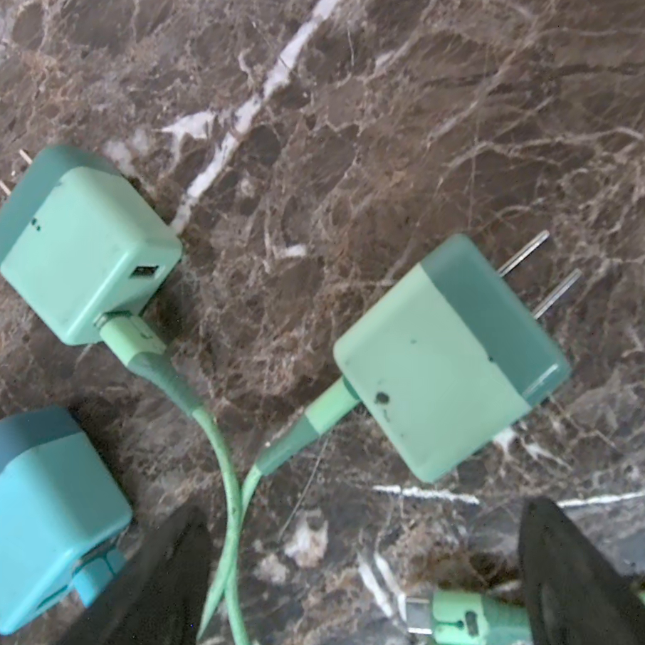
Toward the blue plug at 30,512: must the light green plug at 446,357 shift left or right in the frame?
Left
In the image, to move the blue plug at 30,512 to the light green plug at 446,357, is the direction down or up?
Up
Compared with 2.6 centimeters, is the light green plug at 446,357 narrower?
Nope
